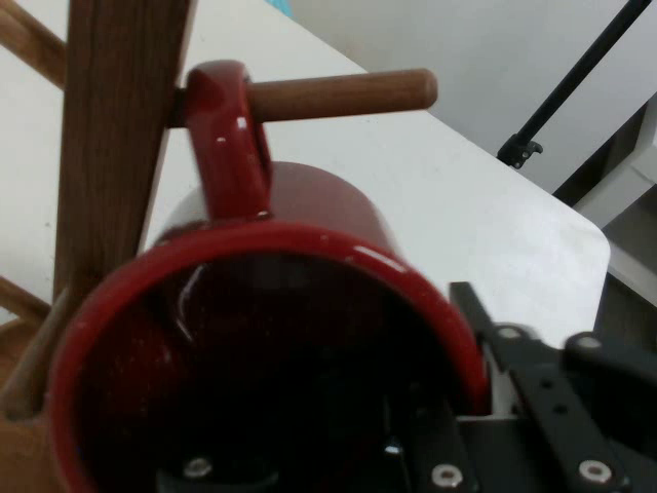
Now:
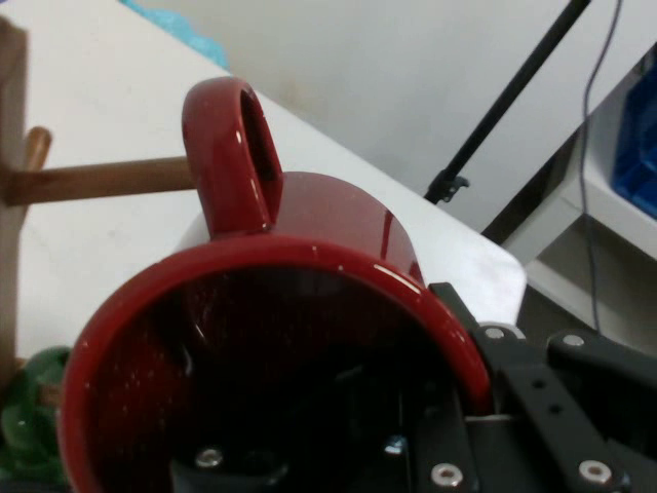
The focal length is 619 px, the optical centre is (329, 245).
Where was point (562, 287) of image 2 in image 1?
[626, 263]
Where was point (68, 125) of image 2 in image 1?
hidden
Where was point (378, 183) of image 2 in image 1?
[454, 144]
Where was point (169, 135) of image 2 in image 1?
hidden
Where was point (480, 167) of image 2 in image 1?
[552, 133]
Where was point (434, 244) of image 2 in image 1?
[514, 211]
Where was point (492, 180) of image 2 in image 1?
[559, 149]
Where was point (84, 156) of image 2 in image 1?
hidden
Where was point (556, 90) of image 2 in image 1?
[637, 53]
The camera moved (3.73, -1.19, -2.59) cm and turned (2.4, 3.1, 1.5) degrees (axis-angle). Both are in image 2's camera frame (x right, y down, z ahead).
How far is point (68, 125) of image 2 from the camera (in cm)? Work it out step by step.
Match in image 1: hidden, so can't triangulate
Estimated depth ≈ 55.0 cm
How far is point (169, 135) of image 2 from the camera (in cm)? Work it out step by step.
Match in image 1: hidden, so can't triangulate
Estimated depth ≈ 59.0 cm
